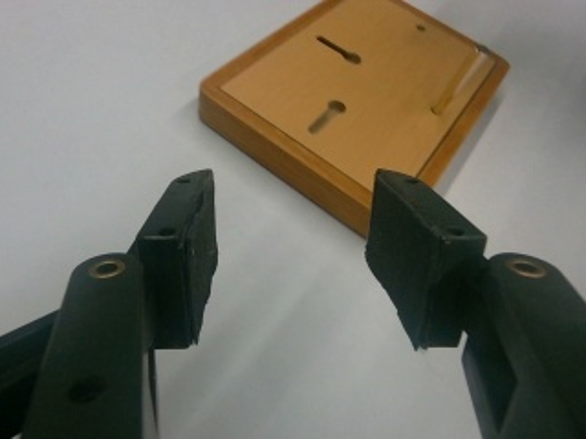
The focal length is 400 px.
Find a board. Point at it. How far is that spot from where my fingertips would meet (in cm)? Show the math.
Where the fingertips would meet: pixel (286, 202), depth ≈ 10.8 cm
Board: pixel (358, 101), depth ≈ 21.5 cm
Forward = object depth − fingertip depth = 21.5 − 10.8 = 10.7 cm
Right of the fingertips ≈ 4.3 cm
Down from the fingertips ≈ -6.0 cm
Distance = √(forward² + right² + down²) = √(10.7² + 4.3² + (-6.0)²) = 13.0 cm
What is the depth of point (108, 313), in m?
0.064
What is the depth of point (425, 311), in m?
0.082
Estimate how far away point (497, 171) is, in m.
0.238
